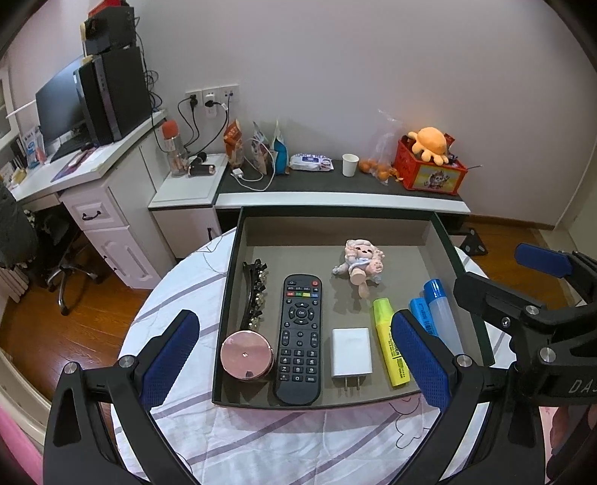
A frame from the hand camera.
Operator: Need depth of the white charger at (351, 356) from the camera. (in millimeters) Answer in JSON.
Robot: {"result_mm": 203}
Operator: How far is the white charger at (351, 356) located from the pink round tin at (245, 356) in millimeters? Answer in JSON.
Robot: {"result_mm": 101}
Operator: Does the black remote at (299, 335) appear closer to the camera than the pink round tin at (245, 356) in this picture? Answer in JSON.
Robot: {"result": false}
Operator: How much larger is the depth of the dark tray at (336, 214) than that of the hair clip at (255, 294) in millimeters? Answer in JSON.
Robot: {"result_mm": 48}
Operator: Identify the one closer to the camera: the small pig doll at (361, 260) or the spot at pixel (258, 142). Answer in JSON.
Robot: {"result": "small pig doll at (361, 260)"}
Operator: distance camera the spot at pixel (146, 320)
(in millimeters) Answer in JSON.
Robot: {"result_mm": 237}
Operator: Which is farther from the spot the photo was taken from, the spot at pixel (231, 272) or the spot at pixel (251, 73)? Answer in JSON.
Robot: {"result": "spot at pixel (251, 73)"}
